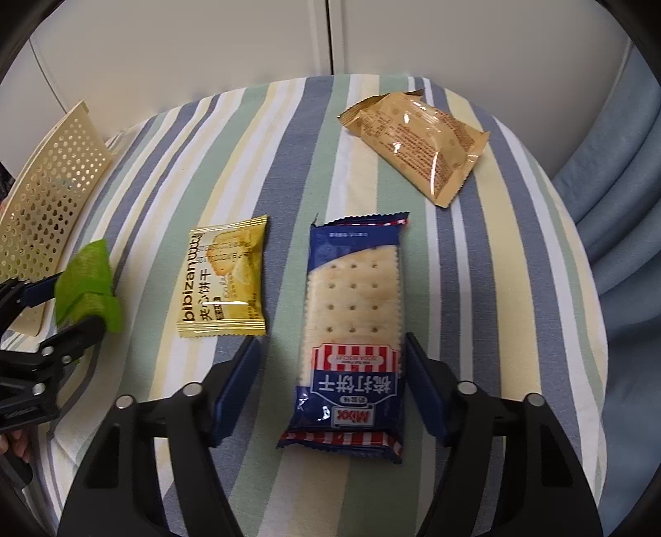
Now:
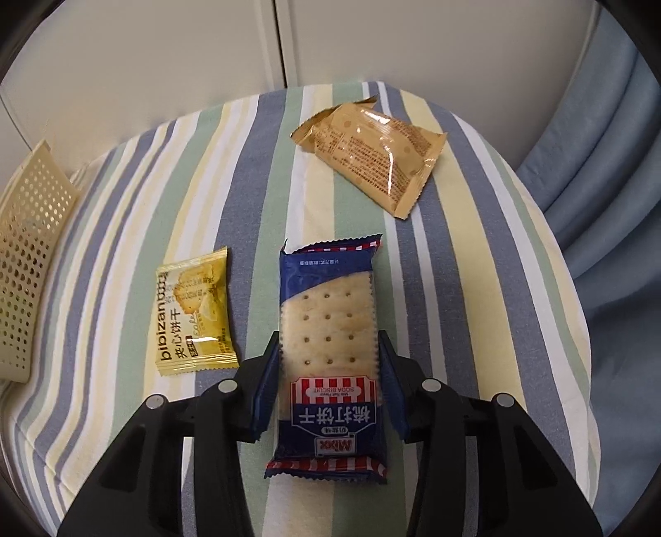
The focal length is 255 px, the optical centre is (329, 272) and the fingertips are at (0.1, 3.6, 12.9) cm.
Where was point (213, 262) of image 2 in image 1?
[251, 228]
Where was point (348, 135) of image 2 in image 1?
[396, 122]
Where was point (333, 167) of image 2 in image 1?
[378, 151]
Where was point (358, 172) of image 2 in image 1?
[403, 158]
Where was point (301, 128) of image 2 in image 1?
[349, 111]
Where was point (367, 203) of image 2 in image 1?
[409, 189]
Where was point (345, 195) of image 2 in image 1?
[388, 179]
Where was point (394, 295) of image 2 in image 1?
[430, 281]
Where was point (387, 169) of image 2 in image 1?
[431, 158]
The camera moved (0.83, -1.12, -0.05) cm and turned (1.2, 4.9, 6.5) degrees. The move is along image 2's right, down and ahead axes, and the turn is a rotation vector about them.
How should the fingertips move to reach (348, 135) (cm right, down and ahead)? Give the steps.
In image 1: (396, 122)
Lens distortion: too large to triangulate
Depth ≈ 15.6 cm
Right of the camera ≈ 1.3 cm
Down from the camera ≈ -9.3 cm
From the fingertips = (right, down, depth) - fingertips = (1.3, -9.3, 15.6) - (0.1, 3.6, 12.9) = (1.2, -12.9, 2.7) cm
If I closed now, would that point be between the fingertips? no
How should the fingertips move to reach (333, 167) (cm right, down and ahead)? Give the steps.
In image 1: (378, 151)
Lens distortion: too large to triangulate
Depth ≈ 17.1 cm
Right of the camera ≈ 0.3 cm
Down from the camera ≈ -7.5 cm
From the fingertips = (right, down, depth) - fingertips = (0.3, -7.5, 17.1) - (0.1, 3.6, 12.9) = (0.2, -11.1, 4.2) cm
If I closed now, would that point be between the fingertips? no
